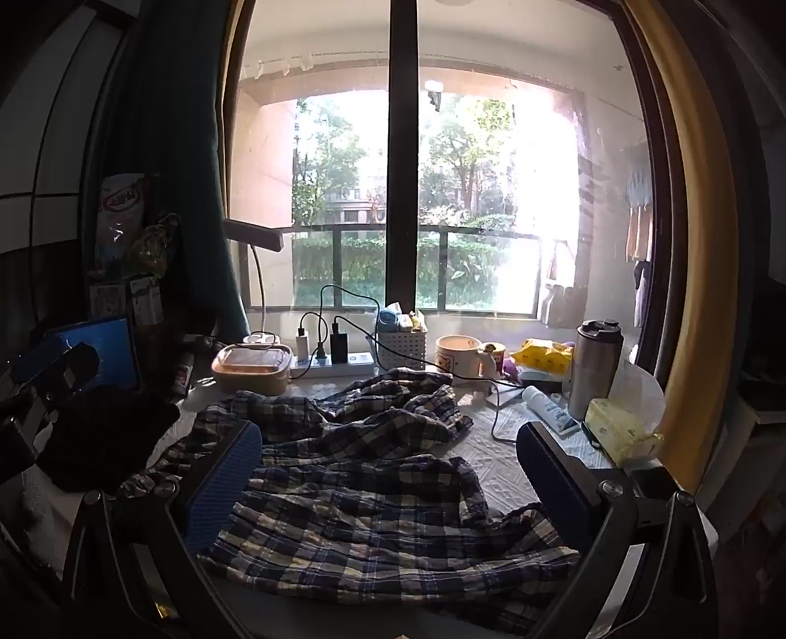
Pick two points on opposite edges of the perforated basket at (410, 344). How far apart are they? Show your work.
Actual size ≈ 10.7 cm
Edge pixels: (372, 351), (425, 350)
Size in pixels = √((425 − 372)² + (351 − 350)²) = 53 px
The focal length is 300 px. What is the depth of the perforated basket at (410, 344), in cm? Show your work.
Depth = focal length × actual size ÷ size in pixels = 300 × 10.7 ÷ 53 = 60.6 cm
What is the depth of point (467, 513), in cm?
24.0
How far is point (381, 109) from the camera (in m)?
0.61
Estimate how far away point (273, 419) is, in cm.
42.3
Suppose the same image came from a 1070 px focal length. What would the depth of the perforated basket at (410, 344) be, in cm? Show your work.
Depth = focal length × actual size ÷ size in pixels = 1070 × 10.7 ÷ 53 = 216.0 cm
